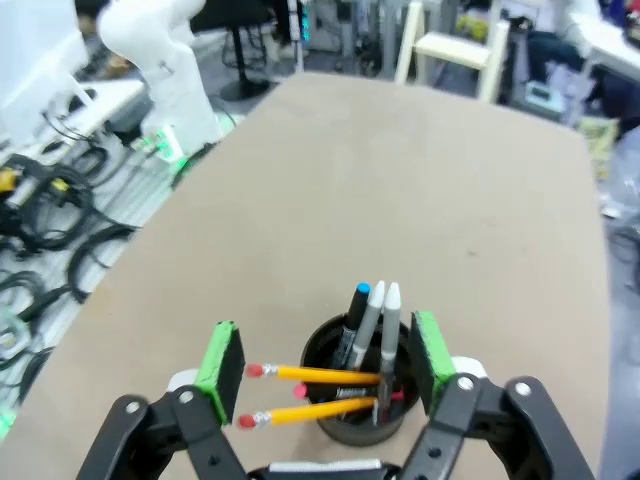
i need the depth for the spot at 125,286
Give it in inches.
15.5

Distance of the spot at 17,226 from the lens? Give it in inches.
25.9

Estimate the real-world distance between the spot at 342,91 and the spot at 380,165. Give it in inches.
9.0

